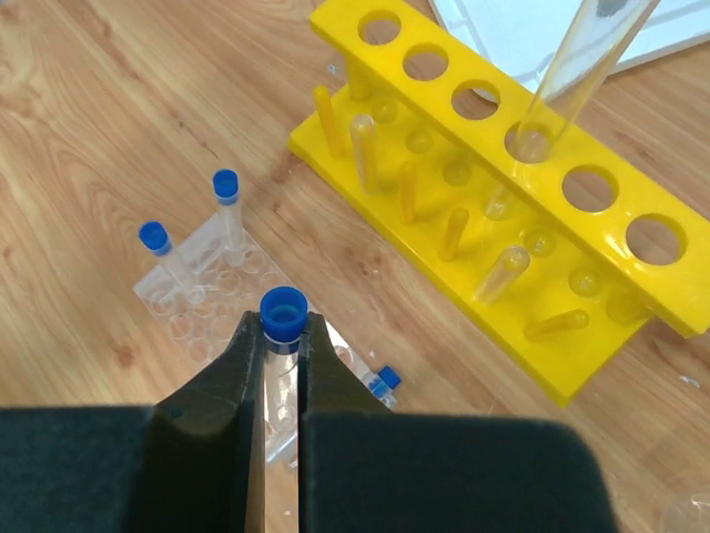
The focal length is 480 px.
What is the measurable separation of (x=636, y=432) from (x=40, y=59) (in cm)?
50.2

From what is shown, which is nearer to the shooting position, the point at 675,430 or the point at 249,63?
the point at 675,430

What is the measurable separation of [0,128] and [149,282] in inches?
8.81

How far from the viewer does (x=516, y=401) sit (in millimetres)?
276

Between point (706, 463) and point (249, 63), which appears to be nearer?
point (706, 463)

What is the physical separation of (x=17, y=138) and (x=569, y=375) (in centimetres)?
42.7

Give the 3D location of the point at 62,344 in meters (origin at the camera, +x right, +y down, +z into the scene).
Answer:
(-0.200, 0.054, 0.308)

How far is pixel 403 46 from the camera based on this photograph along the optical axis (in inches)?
9.33

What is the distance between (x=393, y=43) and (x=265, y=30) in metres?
0.165

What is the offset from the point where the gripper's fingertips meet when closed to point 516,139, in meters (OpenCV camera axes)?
(0.091, -0.074, 0.069)

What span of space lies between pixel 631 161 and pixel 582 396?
14.6 centimetres

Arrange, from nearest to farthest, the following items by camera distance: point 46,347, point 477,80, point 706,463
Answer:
point 477,80, point 706,463, point 46,347

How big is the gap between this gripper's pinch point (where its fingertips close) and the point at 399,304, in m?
0.155

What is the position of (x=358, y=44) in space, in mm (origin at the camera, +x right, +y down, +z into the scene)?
(1, -112, 240)

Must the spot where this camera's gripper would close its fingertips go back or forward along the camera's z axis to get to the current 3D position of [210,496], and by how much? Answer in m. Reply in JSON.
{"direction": "back", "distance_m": 0.095}

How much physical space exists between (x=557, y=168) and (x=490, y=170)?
0.027 meters

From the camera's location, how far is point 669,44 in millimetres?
312

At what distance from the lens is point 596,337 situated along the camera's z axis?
10.53 inches

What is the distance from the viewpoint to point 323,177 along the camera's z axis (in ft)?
1.041

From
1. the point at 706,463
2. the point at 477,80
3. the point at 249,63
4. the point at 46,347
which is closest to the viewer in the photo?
the point at 477,80

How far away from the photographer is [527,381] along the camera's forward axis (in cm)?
27.8

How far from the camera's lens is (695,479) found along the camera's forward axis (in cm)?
25.9

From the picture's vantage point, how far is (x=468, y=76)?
9.04 inches

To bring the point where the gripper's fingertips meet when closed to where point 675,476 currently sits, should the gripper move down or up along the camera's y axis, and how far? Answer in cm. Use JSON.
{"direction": "down", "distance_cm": 8.9}

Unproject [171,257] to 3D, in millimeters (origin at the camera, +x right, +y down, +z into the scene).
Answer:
(-106, -5, 265)

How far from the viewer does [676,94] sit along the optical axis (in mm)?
315

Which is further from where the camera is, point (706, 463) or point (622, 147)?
point (622, 147)
